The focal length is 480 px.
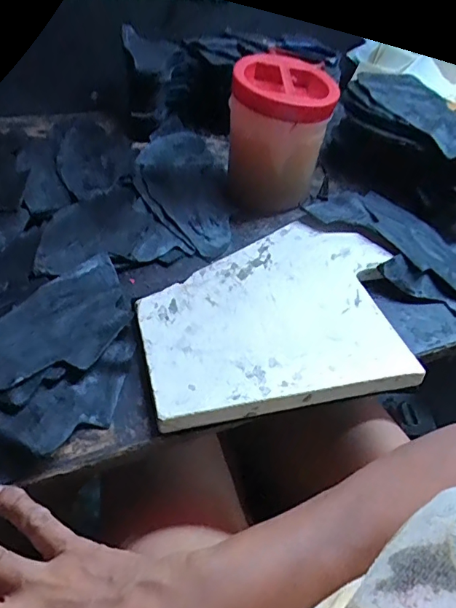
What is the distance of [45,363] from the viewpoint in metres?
0.37

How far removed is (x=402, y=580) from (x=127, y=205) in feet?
1.56

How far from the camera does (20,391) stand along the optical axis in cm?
34.6

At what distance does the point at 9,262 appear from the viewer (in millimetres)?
458

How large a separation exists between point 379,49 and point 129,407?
0.77m

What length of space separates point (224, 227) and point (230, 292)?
0.436 ft

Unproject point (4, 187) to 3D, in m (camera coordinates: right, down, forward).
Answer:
(-0.258, -0.134, 0.550)

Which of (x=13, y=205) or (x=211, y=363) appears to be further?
(x=13, y=205)

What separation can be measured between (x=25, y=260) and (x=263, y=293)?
23.1cm

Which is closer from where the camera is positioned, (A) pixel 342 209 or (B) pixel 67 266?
(B) pixel 67 266

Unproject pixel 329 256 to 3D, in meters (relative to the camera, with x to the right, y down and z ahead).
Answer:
(0.107, -0.050, 0.504)

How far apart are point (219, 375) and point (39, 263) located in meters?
0.21

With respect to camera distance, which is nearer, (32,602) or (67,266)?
(32,602)

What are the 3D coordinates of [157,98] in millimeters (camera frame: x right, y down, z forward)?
(-101, -296, 688)

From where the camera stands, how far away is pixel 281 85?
20.96 inches

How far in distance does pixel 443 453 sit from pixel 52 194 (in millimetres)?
479

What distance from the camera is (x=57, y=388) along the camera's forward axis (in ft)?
1.19

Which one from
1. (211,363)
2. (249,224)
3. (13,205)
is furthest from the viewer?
(249,224)

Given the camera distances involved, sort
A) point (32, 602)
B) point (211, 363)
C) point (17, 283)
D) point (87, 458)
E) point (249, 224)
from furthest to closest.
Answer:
1. point (249, 224)
2. point (17, 283)
3. point (211, 363)
4. point (87, 458)
5. point (32, 602)

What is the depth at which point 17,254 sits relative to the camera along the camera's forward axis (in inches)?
18.42

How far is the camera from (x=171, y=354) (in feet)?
1.27

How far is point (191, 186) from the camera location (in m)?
0.59

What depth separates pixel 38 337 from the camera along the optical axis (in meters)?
0.39
